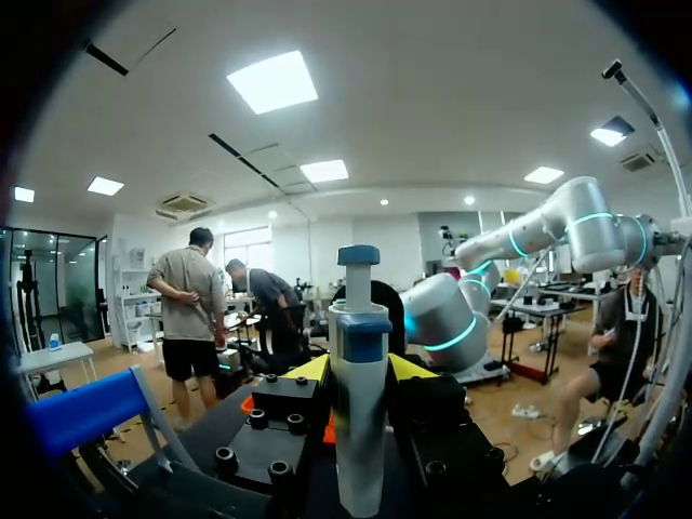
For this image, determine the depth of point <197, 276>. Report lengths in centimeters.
122.8cm.
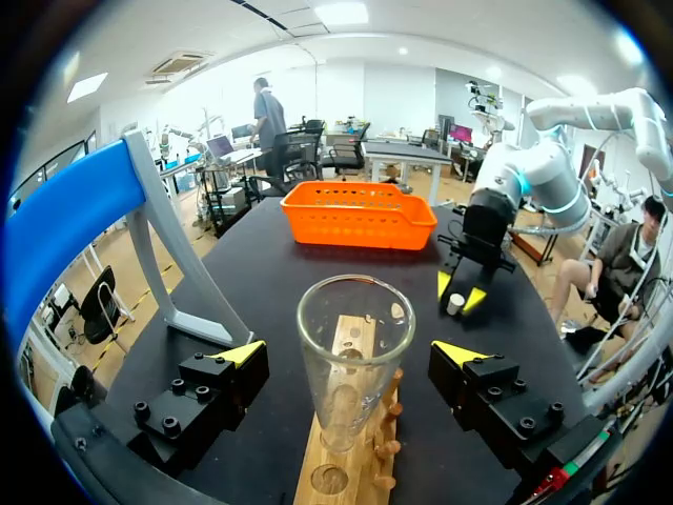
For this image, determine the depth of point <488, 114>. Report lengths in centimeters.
148.9cm.
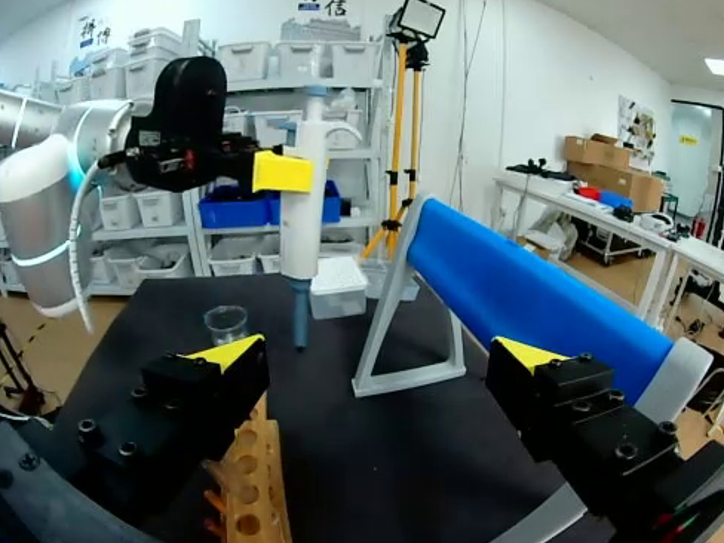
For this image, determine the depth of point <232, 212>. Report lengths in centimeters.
166.5cm.
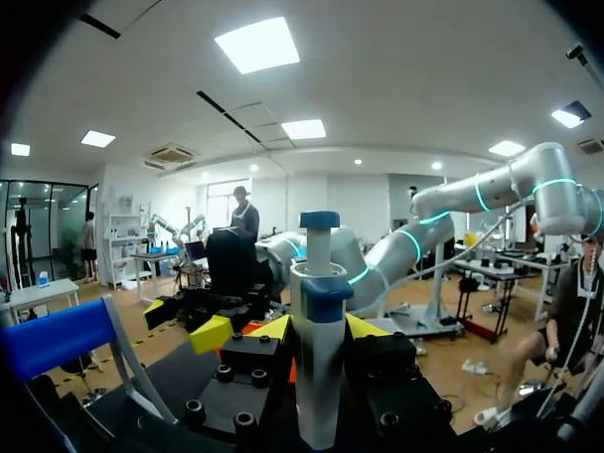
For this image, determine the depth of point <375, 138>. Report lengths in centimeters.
330.2cm.
